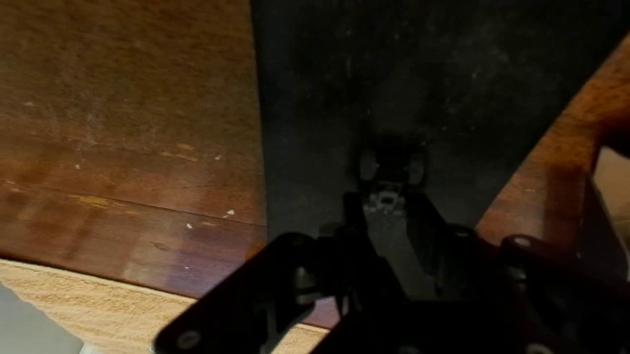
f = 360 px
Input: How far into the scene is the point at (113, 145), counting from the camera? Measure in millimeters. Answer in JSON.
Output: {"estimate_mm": 185}
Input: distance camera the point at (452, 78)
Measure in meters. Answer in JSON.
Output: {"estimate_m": 0.130}
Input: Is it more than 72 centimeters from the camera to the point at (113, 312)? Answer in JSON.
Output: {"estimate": false}
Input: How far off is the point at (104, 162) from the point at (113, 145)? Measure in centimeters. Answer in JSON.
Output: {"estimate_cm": 2.0}
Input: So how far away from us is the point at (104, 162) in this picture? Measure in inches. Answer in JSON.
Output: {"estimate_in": 7.8}
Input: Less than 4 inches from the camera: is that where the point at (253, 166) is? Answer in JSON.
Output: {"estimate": false}
